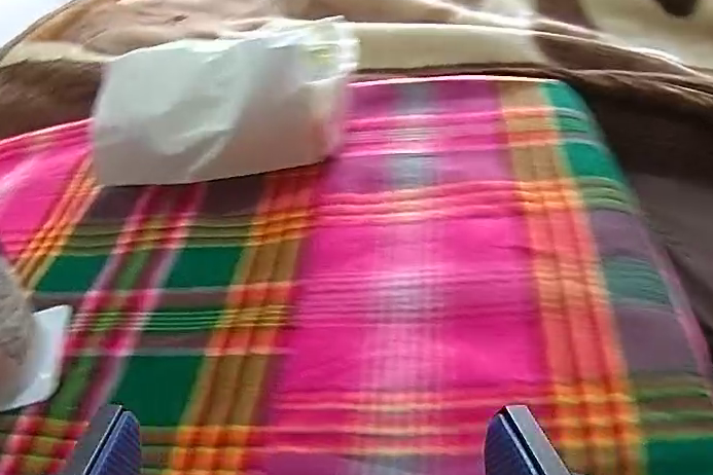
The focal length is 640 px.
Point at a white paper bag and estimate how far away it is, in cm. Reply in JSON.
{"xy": [249, 104], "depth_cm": 31.6}
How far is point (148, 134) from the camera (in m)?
0.332
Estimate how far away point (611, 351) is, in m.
0.207
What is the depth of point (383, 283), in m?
0.259
